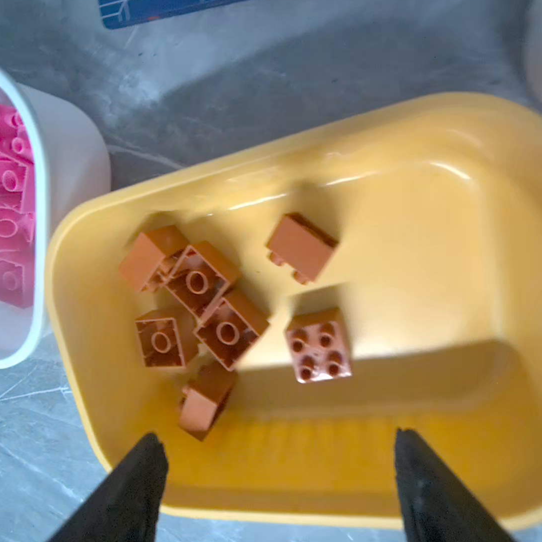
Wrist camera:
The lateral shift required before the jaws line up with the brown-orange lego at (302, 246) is 1.3cm right.
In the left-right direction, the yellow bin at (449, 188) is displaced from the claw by 8.9cm right.
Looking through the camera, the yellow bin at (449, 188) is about 17.5cm away.
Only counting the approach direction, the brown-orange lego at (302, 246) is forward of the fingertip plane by 9.5cm.
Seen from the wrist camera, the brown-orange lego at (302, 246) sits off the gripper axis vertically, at 1.8cm up.
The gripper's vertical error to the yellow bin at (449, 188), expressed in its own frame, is 4.1cm up.
